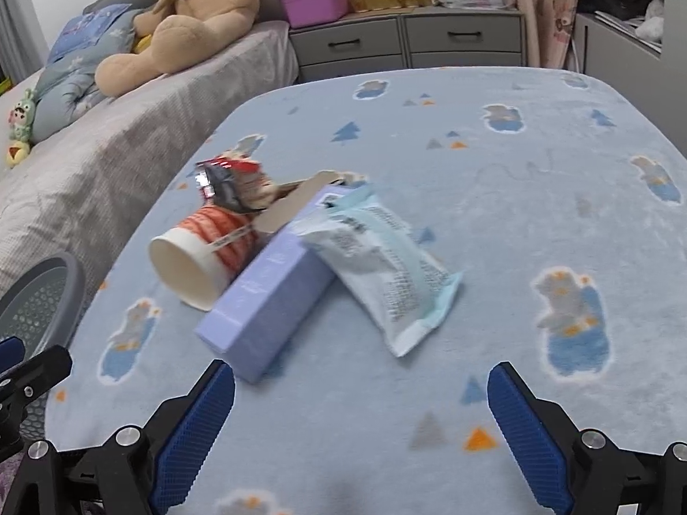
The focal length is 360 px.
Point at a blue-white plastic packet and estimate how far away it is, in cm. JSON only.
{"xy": [366, 243], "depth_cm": 21.3}
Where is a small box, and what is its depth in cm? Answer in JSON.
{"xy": [276, 290], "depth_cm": 20.8}
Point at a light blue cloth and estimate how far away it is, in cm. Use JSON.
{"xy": [366, 475], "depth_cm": 16.5}
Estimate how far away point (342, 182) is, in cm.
28.6
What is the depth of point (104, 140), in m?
0.565
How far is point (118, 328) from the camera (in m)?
0.269
